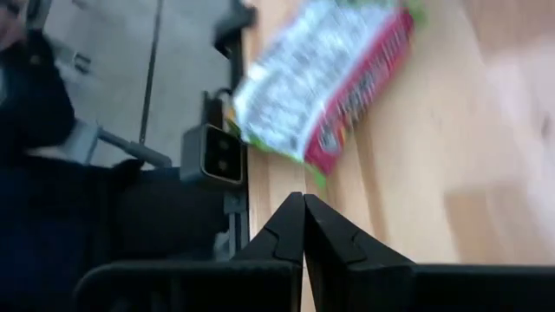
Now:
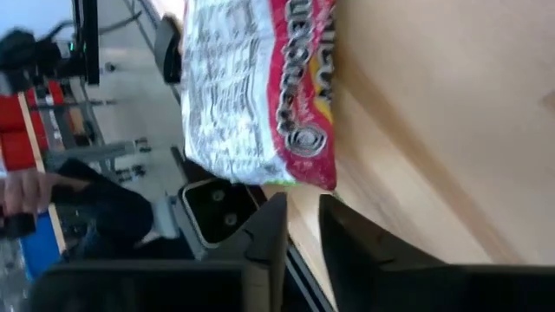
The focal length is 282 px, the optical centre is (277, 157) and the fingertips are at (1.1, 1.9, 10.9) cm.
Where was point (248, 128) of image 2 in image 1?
[300, 115]
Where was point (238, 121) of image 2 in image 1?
[297, 108]
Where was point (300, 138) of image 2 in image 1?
[328, 140]
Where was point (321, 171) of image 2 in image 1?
[325, 164]
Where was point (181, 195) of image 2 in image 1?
[201, 129]
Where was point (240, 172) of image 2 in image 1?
[271, 136]
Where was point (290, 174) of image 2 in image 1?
[303, 155]
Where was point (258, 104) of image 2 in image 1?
[318, 108]
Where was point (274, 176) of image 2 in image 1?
[293, 151]
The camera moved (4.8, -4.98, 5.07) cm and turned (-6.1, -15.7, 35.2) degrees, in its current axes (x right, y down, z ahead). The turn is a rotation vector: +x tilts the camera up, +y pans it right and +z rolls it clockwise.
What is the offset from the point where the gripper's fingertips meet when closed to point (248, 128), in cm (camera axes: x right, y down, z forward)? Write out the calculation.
Same point in image 1: (300, 115)
Lens distortion: small
With the camera's turn undone = (300, 115) rotated by (6.1, 15.7, -35.2) degrees = (337, 52)
Shift in x = 337 − 248 = 89 px
Pixels from centre = 337 − 277 = 60 px
Depth = (focal length × move right − pixels from centre × move ahead) ÷ shift = (282 × 4.8 − 60 × 5.07) ÷ 89 = (1353.6 − 304.2) ÷ 89 = 1049.4 ÷ 89 = 11.8 cm
Right of the camera = (x − centre x) × depth ÷ focal length = (248 − 277) × 11.8 ÷ 282 = -1.2 cm
Down from the camera = (y − centre y) × depth ÷ focal length = (128 − 157) × 11.8 ÷ 282 = -1.2 cm
From the fingertips = (right, down, depth) − fingertips = (-1.2, -1.2, 11.8) − (1.1, 1.9, 10.9) = (-2.3, -3.1, 0.9) cm
Between the fingers? no
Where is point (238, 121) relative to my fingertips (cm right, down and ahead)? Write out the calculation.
Same point in image 1: (297, 108)
Lens distortion: small
With the camera's turn undone = (297, 108) rotated by (6.1, 15.7, -35.2) degrees = (330, 48)
Shift in x = 330 − 238 = 92 px
Pixels from centre = 330 − 277 = 53 px
Depth = (focal length × move right − pixels from centre × move ahead) ÷ shift = (282 × 4.8 − 53 × 5.07) ÷ 92 = (1353.6 − 268.71) ÷ 92 = 1084.89 ÷ 92 = 11.8 cm
Right of the camera = (x − centre x) × depth ÷ focal length = (238 − 277) × 11.8 ÷ 282 = -1.6 cm
Down from the camera = (y − centre y) × depth ÷ focal length = (121 − 157) × 11.8 ÷ 282 = -1.5 cm
From the fingertips = (right, down, depth) − fingertips = (-1.6, -1.5, 11.8) − (1.1, 1.9, 10.9) = (-2.7, -3.4, 0.9) cm
Between the fingers? no
